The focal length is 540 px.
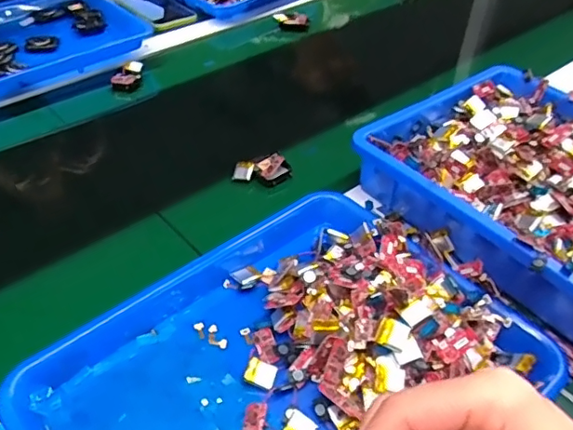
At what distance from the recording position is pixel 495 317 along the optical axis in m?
0.41

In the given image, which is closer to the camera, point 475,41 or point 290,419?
point 290,419

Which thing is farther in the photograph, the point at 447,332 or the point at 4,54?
the point at 4,54

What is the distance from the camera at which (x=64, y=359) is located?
0.37 meters

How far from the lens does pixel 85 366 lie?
0.38 m

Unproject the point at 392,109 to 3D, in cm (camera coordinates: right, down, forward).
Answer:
(27.8, -27.9, 144.0)

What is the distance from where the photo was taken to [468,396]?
214 millimetres

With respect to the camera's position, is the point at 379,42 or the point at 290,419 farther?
the point at 379,42

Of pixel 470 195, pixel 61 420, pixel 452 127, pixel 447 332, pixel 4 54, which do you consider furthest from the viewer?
pixel 4 54

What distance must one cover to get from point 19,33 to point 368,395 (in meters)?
0.69

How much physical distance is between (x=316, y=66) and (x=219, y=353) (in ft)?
3.62

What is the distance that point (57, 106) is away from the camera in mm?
642

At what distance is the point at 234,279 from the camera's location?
44.6cm

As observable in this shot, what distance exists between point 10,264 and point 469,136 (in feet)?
3.09

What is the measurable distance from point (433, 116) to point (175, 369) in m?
0.38

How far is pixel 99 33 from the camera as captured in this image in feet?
2.50

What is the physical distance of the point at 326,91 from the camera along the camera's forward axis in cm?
142.7

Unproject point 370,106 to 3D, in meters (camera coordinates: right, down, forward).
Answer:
(0.219, -0.284, 1.422)

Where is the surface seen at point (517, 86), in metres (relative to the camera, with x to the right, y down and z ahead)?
(0.255, -0.143, 0.614)

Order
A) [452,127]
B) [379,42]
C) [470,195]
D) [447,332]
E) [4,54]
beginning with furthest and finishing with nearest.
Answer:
1. [379,42]
2. [4,54]
3. [452,127]
4. [470,195]
5. [447,332]

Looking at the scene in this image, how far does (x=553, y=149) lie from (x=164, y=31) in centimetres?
54.9

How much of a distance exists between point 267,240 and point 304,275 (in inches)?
3.08

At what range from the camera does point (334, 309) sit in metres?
0.40
